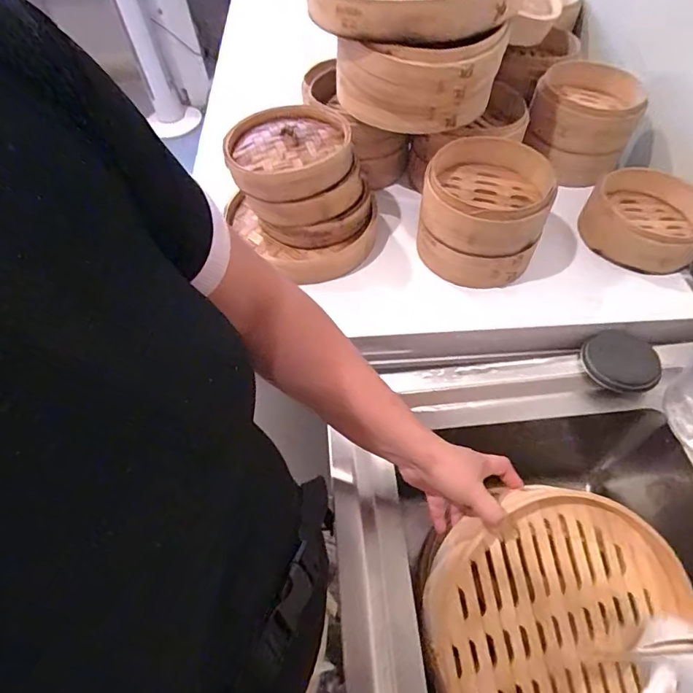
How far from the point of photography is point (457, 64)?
0.485m

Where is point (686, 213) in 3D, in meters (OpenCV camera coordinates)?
(0.448, -0.176, 0.616)

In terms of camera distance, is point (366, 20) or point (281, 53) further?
point (281, 53)

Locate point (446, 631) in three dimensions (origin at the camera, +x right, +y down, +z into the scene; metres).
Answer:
(0.089, 0.256, 0.419)

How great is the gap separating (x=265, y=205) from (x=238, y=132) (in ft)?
0.324

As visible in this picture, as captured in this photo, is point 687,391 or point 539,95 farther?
point 539,95

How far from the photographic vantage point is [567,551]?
0.448 meters

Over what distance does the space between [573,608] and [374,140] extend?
1.932ft

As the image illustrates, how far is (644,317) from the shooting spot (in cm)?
54.8

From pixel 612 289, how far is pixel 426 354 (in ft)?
0.790

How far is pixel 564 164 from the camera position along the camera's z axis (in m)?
0.667

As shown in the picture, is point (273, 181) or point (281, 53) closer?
point (273, 181)

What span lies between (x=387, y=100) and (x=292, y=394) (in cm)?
36.1

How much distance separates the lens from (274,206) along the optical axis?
0.536 metres

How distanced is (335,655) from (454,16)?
1.942ft

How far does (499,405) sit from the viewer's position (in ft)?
1.735

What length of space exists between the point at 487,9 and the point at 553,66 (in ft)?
0.863

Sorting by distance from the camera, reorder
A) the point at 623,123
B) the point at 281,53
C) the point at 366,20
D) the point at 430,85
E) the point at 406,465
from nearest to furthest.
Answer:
1. the point at 406,465
2. the point at 366,20
3. the point at 430,85
4. the point at 623,123
5. the point at 281,53

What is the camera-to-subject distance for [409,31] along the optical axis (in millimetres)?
468

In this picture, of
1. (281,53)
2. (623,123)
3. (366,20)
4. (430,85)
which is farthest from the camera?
(281,53)

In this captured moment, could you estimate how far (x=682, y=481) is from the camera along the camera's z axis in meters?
0.569

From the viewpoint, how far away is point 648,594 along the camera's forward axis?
450mm

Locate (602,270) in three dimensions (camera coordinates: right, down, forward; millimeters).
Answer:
(322, -95, 587)
